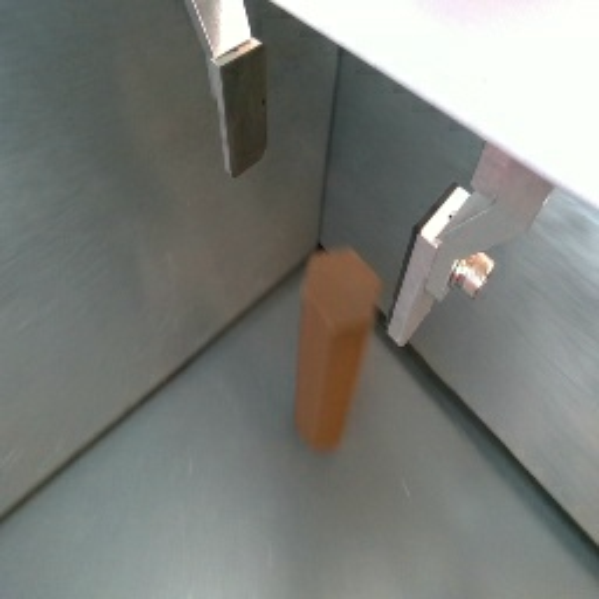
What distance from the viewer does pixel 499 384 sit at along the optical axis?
0.701ft

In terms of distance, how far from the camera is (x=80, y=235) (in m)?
0.199

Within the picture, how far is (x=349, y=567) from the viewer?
192mm

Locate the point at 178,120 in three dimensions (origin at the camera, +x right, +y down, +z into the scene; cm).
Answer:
(-6.9, -8.3, 22.2)

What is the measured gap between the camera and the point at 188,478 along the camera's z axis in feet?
0.688

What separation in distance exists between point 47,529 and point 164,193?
0.154m

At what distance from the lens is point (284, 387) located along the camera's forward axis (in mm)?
238

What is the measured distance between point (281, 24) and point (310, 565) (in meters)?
0.256

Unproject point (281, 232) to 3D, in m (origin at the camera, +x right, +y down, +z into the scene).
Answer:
(-0.008, -0.038, 0.266)

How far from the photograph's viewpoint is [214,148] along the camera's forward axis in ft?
0.771

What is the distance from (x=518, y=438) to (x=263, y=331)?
163 millimetres

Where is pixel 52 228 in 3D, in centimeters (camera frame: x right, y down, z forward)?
(-12.7, -2.9, 19.3)

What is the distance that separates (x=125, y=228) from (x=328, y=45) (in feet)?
0.587

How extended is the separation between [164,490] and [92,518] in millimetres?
39

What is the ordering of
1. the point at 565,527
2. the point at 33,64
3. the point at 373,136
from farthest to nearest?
the point at 373,136 > the point at 565,527 > the point at 33,64

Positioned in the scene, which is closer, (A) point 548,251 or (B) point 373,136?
(A) point 548,251

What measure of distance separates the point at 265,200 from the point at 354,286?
0.127 meters

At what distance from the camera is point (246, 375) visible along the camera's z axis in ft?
0.790

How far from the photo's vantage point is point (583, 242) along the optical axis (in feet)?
0.649

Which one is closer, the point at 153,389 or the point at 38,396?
the point at 38,396

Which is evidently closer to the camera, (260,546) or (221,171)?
(260,546)

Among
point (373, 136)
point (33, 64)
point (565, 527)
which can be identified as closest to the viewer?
point (33, 64)

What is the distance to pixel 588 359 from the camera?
7.64 inches
